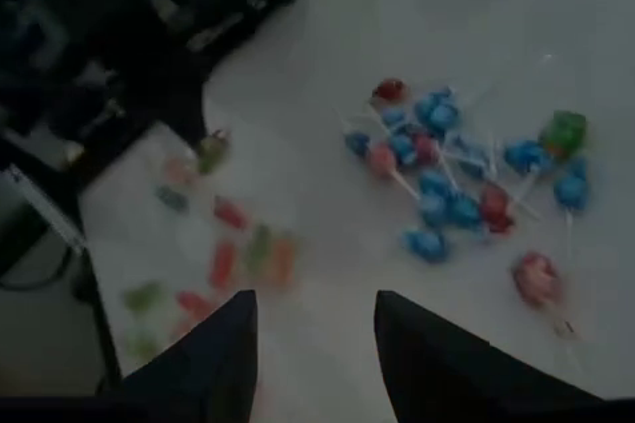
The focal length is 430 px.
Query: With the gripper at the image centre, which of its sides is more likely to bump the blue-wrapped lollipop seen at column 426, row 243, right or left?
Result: right
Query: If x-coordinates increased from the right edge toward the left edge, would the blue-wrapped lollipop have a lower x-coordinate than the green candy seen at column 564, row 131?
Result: no
